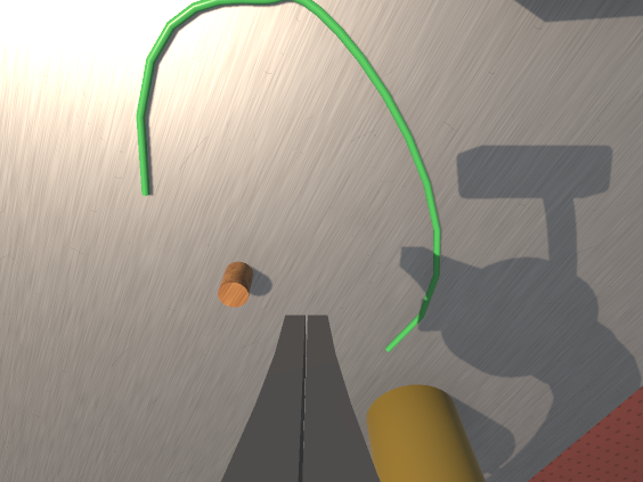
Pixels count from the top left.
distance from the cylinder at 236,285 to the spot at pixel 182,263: 1.7 in
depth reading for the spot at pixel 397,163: 8.6 in
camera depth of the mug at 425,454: 9.9 in
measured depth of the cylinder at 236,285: 8.9 in
